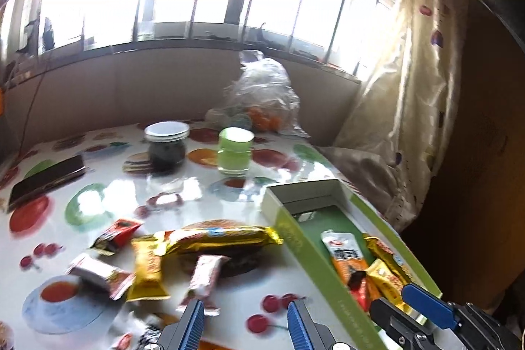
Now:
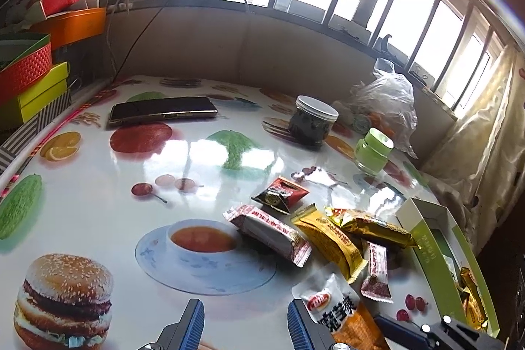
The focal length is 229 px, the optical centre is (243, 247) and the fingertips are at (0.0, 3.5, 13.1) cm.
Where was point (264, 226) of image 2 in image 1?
[88, 272]
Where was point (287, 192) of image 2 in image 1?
[115, 233]
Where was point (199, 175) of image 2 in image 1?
[62, 237]
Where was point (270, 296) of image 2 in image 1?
[99, 328]
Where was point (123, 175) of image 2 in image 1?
[15, 252]
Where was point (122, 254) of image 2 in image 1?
[15, 314]
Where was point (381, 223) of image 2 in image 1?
[216, 232]
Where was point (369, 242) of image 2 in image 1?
[202, 255]
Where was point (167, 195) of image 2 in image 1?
[39, 262]
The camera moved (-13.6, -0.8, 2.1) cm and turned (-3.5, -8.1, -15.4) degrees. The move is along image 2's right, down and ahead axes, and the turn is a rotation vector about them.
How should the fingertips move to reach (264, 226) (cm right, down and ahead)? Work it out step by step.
Match in image 1: (88, 272)
Lens distortion: too large to triangulate
Estimated depth ≈ 17.8 cm
Right of the camera = (x - centre x) × depth / focal length = (264 - 243) × 17.8 / 229 = 1.6 cm
Down from the camera = (y - centre y) × depth / focal length = (226 - 247) × 17.8 / 229 = -1.6 cm
From the fingertips = (right, down, depth) - fingertips = (1.6, -1.6, 17.8) - (0.0, 3.5, 13.1) = (1.6, -5.1, 4.7) cm
Between the fingers? no
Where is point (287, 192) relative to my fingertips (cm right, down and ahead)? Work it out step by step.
Match in image 1: (115, 233)
Lens distortion: too large to triangulate
Estimated depth ≈ 21.0 cm
Right of the camera ≈ 4.2 cm
Down from the camera ≈ -5.2 cm
From the fingertips = (right, down, depth) - fingertips = (4.2, -5.2, 21.0) - (0.0, 3.5, 13.1) = (4.2, -8.7, 7.9) cm
Between the fingers? no
